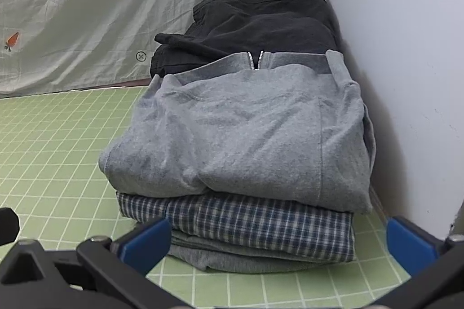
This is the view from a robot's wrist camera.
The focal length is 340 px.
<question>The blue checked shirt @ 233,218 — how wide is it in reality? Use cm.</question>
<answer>about 5.2 cm</answer>
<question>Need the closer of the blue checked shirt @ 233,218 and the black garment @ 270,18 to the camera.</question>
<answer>the blue checked shirt</answer>
